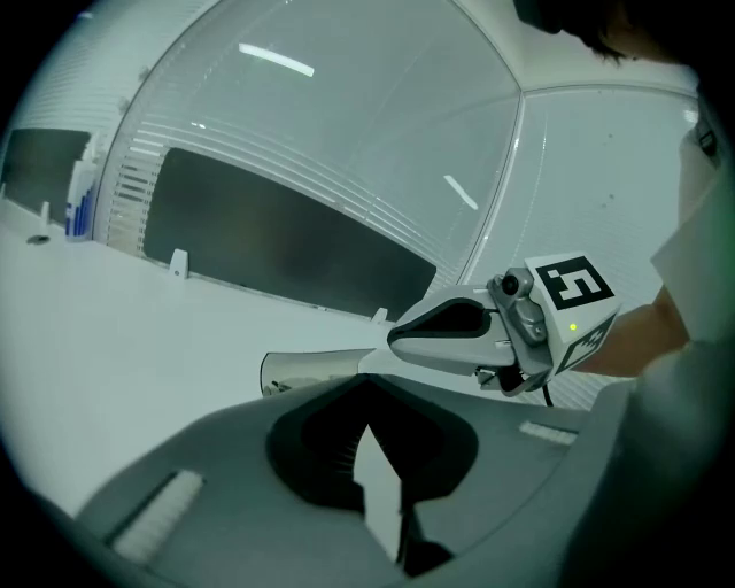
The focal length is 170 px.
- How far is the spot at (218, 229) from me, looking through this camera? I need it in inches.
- about 10.5 inches
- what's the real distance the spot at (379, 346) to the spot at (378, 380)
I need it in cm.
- about 31.5 centimetres
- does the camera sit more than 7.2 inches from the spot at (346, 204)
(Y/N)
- Y
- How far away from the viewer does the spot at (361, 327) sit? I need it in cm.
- about 45.0 centimetres
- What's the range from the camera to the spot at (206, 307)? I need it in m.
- about 0.236 metres
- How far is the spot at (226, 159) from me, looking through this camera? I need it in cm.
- about 24.6 centimetres
